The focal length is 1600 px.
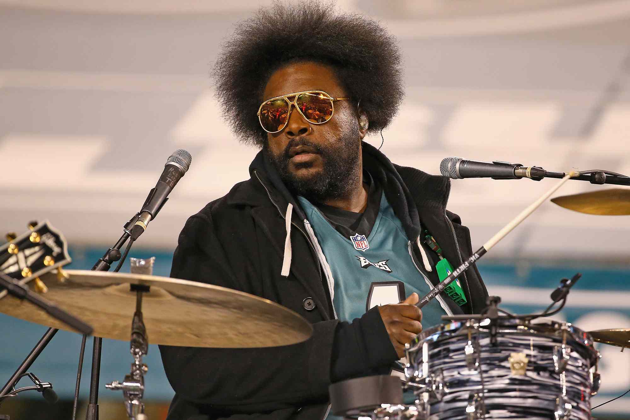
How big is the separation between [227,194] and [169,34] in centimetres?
253

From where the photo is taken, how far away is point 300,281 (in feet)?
16.5

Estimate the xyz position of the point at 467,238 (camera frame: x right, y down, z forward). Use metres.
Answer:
(0.58, 0.11, 6.09)

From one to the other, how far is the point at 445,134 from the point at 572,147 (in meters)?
0.64

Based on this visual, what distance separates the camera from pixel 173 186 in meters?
4.82

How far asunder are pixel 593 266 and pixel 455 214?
1.73 m

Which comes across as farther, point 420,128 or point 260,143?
point 420,128

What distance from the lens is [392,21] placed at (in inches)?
319

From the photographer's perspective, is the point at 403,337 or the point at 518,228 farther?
the point at 518,228

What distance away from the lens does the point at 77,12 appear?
7895mm

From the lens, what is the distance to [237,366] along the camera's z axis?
15.0 feet

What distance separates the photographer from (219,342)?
3854 mm

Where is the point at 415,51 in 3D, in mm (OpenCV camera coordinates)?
(514, -808, 8133)

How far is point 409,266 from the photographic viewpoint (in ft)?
18.4

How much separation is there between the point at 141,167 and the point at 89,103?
40 centimetres

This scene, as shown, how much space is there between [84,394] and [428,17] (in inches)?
104

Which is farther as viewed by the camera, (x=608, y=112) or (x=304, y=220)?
(x=608, y=112)

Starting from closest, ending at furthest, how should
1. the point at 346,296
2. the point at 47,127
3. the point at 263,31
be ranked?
the point at 346,296
the point at 263,31
the point at 47,127

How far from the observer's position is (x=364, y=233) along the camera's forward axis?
5.75 m

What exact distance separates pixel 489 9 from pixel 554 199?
3127 millimetres

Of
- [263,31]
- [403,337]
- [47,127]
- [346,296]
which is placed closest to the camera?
[403,337]

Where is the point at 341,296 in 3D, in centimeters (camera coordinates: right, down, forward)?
(9, 28, 520)

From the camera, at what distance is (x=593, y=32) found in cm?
813
